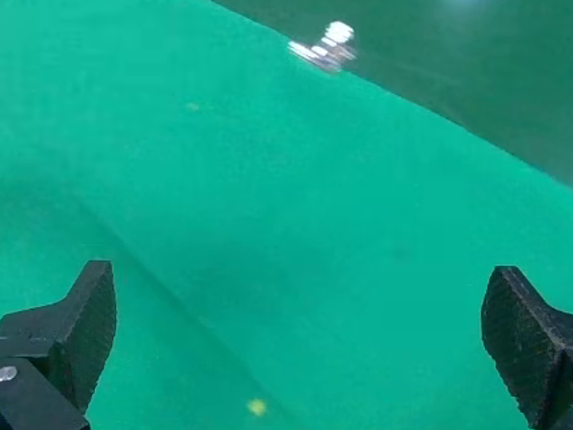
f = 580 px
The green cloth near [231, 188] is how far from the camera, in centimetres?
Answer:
About 67.3 cm.
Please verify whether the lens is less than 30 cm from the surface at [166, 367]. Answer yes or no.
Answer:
No.
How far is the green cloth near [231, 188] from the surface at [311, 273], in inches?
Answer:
Somewhere around 6.0 in.
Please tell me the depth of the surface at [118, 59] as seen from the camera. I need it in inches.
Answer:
It's roughly 33.7 in from the lens.
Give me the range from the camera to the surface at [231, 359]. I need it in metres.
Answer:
Close to 0.567 m.
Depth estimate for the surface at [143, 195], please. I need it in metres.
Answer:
About 0.712 m from the camera.
